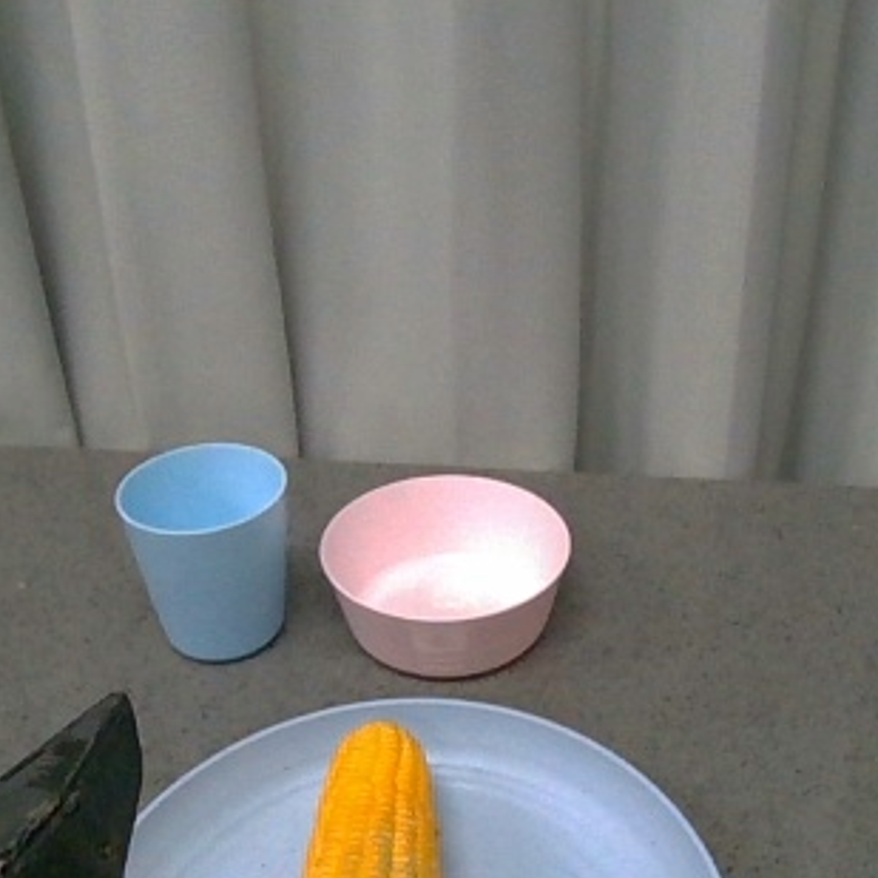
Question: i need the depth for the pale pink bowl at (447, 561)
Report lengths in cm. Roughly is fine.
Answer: around 59 cm

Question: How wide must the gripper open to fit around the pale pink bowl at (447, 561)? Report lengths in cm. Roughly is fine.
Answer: around 11 cm

